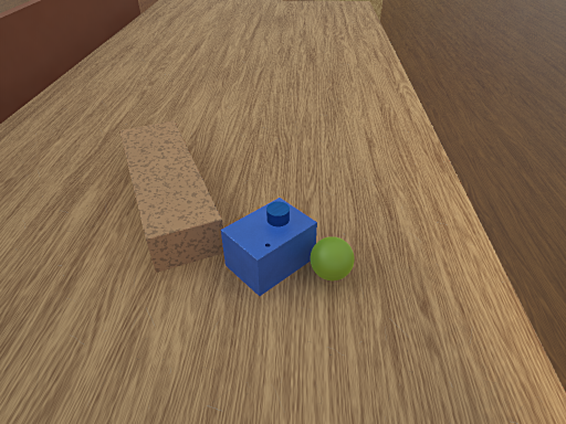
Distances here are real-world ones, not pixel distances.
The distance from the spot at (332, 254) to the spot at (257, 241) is 66 mm.
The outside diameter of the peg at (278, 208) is 21 mm.
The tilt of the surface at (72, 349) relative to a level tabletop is 0 deg.
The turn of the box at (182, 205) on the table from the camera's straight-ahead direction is 23 deg.
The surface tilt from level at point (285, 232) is 1 deg.
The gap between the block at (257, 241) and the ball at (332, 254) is 4 mm.
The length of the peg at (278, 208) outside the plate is 13 mm.
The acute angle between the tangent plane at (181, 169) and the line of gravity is 90 deg.
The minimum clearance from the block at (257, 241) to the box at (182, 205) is 13 mm.
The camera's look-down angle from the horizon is 39 deg.
